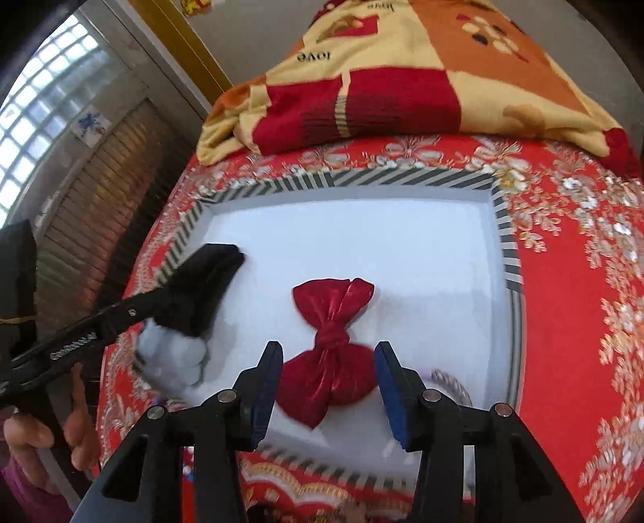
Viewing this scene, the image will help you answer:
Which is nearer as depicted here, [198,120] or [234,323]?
[234,323]

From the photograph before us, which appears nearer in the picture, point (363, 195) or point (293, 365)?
point (293, 365)

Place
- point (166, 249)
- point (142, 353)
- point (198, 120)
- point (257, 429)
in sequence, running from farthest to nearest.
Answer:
point (198, 120) → point (166, 249) → point (142, 353) → point (257, 429)

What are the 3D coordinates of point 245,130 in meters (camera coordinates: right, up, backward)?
(-0.116, 0.230, -0.302)

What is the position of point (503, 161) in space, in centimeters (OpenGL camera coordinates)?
(19.3, 13.4, -19.1)

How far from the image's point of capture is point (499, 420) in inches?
2.29

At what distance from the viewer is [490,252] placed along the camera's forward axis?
16.2 cm

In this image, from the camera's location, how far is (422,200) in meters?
0.201

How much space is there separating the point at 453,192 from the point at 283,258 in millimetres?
165

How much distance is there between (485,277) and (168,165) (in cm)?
67.1

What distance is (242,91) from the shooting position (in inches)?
12.12

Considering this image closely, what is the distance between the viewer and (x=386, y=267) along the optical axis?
18.9 centimetres

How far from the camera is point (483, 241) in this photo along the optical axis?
0.554 ft

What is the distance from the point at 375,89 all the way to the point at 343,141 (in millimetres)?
83

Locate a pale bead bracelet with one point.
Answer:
(451, 382)

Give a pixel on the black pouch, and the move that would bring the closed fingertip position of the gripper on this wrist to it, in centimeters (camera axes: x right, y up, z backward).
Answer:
[205,294], offset (-11.2, 2.9, -8.5)

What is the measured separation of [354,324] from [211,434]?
0.134 meters

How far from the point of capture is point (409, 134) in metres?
0.245

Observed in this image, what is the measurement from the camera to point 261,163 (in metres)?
0.317

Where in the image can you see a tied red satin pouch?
(332, 350)
